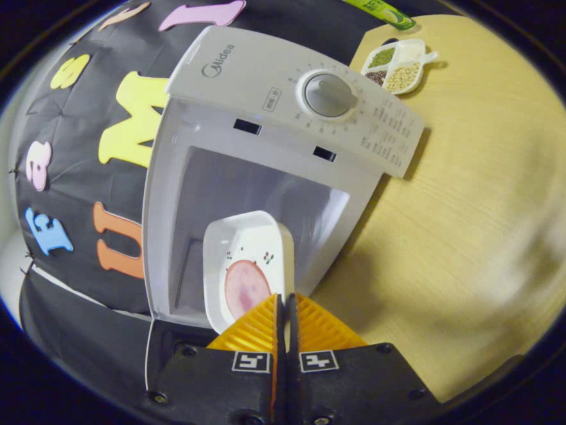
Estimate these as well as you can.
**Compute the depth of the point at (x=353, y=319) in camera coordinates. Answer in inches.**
8.1 in

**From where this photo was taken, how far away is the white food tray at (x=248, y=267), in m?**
0.197 m

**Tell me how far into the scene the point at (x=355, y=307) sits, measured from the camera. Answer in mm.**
213 mm

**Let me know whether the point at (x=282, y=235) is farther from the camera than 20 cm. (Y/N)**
N

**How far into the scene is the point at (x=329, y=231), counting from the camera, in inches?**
9.4 in

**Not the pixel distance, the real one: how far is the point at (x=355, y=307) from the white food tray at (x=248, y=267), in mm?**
143 mm

